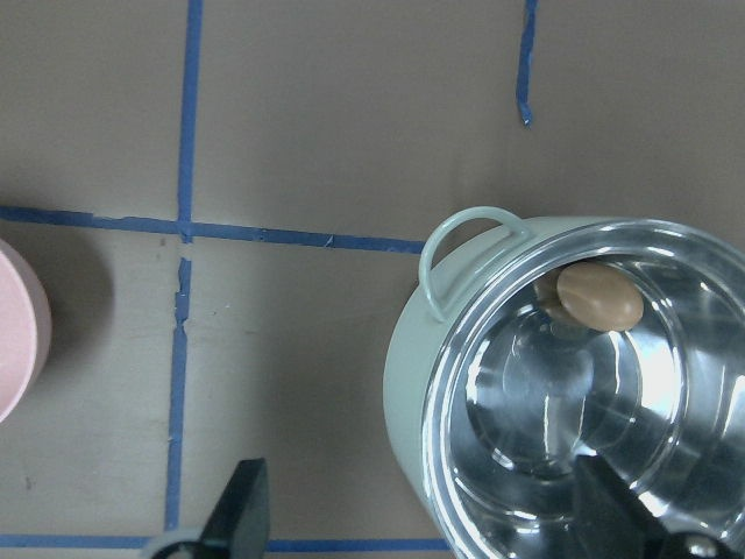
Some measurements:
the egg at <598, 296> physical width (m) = 0.055
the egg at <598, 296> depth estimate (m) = 0.370
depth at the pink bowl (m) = 0.330
